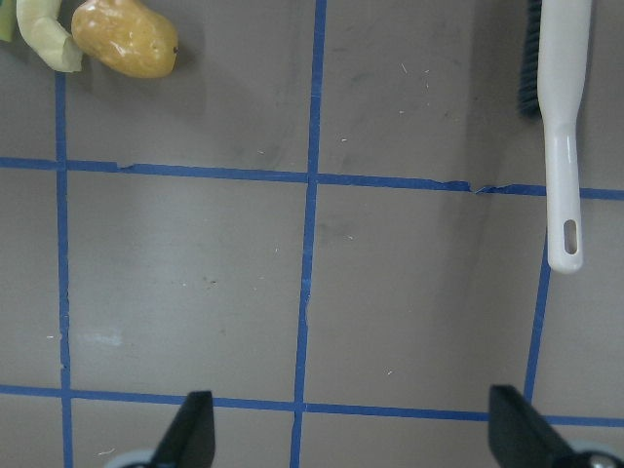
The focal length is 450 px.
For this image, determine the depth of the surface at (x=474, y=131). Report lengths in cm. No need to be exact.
43cm.
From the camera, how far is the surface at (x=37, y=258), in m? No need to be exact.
0.45m.
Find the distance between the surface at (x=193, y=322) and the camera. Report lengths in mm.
462mm.
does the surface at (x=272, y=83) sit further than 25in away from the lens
No.
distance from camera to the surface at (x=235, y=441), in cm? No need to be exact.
48cm.
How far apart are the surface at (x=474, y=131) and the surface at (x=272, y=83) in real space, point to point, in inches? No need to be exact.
8in.
